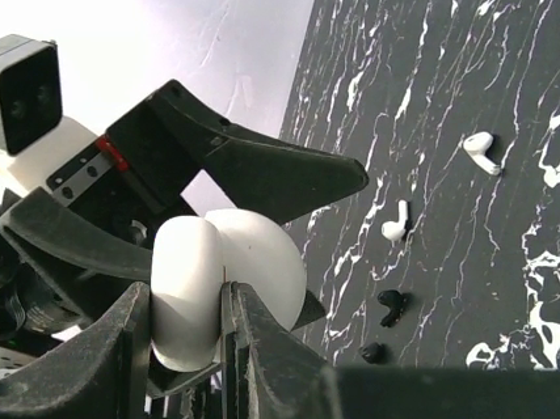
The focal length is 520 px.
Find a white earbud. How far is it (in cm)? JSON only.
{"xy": [476, 145], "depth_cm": 31.5}
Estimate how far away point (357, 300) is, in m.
0.449
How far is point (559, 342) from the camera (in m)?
0.241
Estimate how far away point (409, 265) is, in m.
0.379
